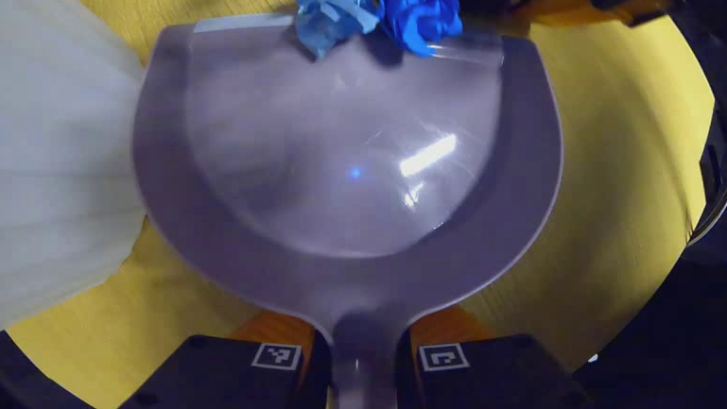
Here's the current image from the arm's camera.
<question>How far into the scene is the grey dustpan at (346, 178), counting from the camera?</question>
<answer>14.7 cm</answer>
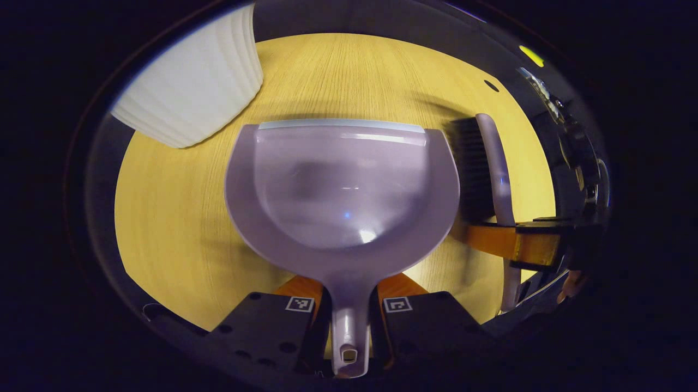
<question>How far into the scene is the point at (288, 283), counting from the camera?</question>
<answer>9.9 cm</answer>
